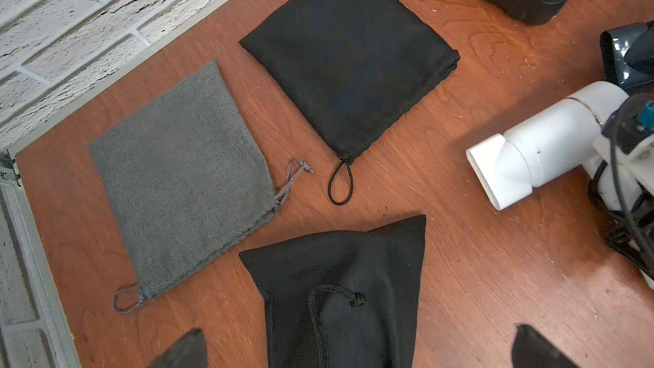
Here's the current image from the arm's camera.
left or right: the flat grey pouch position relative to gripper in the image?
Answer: left
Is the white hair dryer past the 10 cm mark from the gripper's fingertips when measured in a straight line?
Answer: yes
